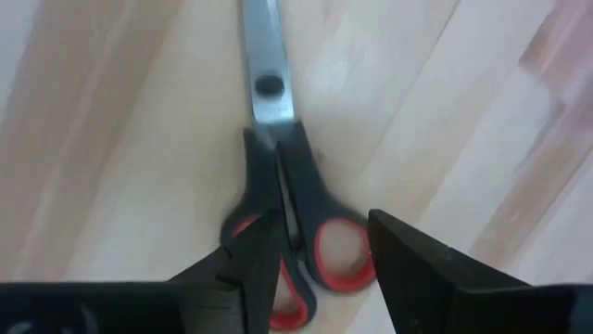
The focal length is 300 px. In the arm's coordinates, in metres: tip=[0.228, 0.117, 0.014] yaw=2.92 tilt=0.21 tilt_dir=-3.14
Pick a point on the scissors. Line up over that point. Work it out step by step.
Scissors: pixel (279, 154)
Spot straight below the gripper: (309, 193)
Gap right in the image: about -0.013 m
Gap up in the image: about 0.019 m
Image right, in the arm's axes = (cos(yaw), sin(yaw)) = (cos(2.92), sin(2.92)) = (-0.976, 0.220)
Image up, in the arm's axes = (-sin(yaw), cos(yaw)) = (-0.220, -0.976)
Move = gap right * image right + gap up * image up = -0.013 * (-0.976, 0.220) + 0.019 * (-0.220, -0.976) = (0.009, -0.021) m
Target = tip + move = (0.228, 0.117) + (0.009, -0.021) = (0.237, 0.096) m
Distance to move = sqrt(0.009^2 + (-0.021)^2) = 0.023 m
Lined up before the move (within 0.02 m)? 0.023 >= 0.02, so no
